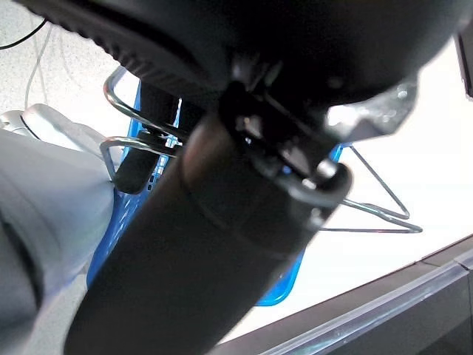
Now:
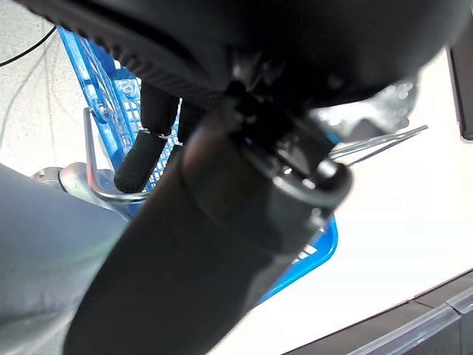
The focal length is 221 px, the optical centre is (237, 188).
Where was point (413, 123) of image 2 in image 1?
hidden
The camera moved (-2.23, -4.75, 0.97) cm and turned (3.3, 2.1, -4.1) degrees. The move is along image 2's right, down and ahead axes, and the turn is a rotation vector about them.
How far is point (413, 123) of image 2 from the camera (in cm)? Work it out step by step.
Match in image 1: hidden, so can't triangulate
Depth ≈ 84.5 cm
